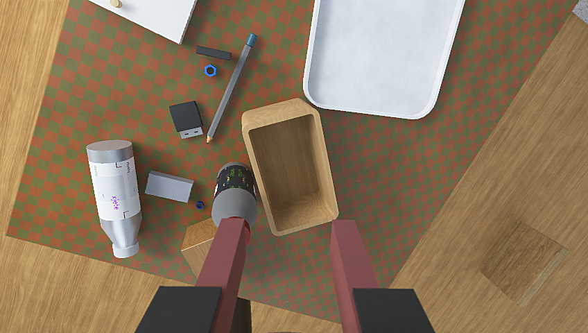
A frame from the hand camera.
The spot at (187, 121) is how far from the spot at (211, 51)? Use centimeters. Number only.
10
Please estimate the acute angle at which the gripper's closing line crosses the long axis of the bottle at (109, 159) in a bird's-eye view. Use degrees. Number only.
89
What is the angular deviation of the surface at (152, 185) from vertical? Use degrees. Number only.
90
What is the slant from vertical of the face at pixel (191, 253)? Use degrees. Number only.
90
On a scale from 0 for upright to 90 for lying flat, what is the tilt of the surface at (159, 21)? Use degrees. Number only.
90
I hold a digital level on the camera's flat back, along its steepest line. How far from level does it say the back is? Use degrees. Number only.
22
